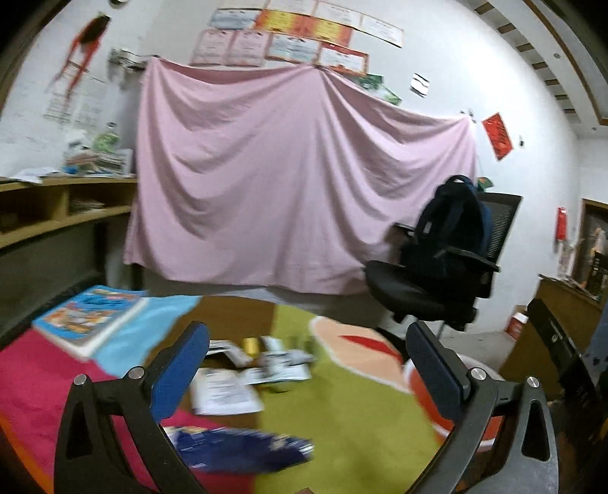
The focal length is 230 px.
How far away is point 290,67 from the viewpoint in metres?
0.864

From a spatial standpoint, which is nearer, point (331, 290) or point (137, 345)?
point (137, 345)

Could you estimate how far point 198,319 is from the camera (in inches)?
13.22

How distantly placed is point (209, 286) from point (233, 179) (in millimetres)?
541

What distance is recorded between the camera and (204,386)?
201mm

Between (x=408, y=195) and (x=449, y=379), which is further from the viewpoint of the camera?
(x=408, y=195)

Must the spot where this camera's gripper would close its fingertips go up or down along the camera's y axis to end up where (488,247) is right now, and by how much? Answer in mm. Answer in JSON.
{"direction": "up", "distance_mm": 69}

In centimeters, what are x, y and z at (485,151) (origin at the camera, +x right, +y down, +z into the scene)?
(123.6, -71.9, 111.9)

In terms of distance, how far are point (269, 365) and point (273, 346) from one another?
0.054 metres

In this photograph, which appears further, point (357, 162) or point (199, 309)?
point (357, 162)

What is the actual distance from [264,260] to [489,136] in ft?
5.660

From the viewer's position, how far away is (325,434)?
0.174 metres

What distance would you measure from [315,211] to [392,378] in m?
0.880

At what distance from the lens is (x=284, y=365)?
0.856ft

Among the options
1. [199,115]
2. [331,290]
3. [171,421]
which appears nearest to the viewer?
[171,421]

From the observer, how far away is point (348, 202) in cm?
107.5

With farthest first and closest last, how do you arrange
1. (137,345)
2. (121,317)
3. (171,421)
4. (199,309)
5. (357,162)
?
(357,162), (199,309), (121,317), (137,345), (171,421)

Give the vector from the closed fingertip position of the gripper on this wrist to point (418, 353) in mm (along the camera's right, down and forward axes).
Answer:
(50, 8, -43)

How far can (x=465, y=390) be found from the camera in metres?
0.053

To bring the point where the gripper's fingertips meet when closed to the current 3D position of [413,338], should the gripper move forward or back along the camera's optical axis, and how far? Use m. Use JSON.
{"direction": "back", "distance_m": 0.035}

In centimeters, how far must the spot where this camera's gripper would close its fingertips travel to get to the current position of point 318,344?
22.2

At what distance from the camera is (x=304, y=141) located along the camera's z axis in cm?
99.0

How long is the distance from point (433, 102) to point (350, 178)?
2.514 ft

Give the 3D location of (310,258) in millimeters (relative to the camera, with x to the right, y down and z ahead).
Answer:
(22, 11, 1116)

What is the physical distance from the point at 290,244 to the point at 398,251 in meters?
0.550

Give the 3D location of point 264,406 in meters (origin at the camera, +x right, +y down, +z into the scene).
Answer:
(-0.042, 0.155, 0.202)

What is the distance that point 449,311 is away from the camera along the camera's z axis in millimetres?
644
